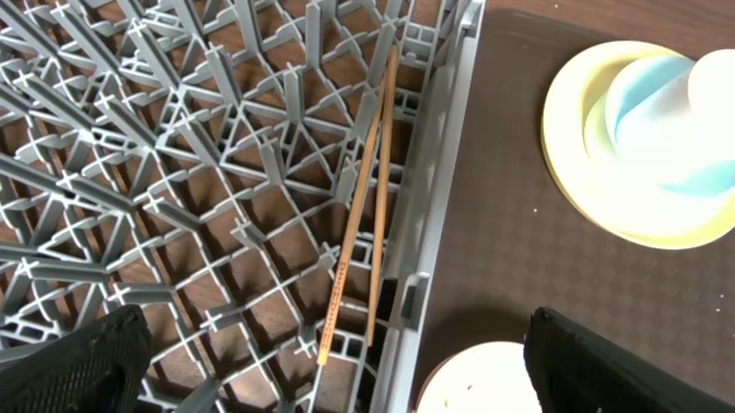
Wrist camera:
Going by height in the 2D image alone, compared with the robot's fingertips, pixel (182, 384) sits lower.
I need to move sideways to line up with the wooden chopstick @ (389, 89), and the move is 4.7 cm to the right.
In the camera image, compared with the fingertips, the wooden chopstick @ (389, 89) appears higher.
